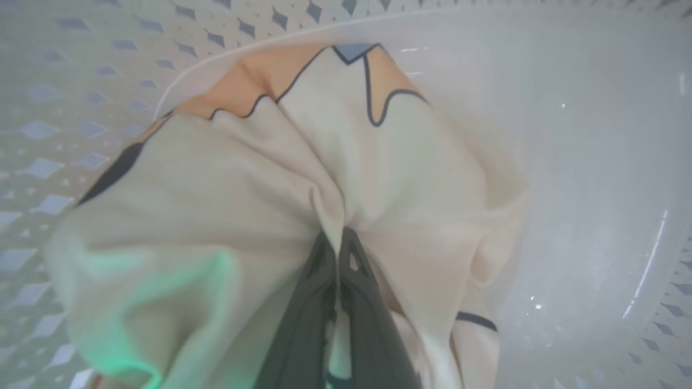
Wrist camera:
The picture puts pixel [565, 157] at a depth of 129 millimetres.
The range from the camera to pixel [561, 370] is 134 millimetres.
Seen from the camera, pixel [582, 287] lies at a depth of 134 millimetres.
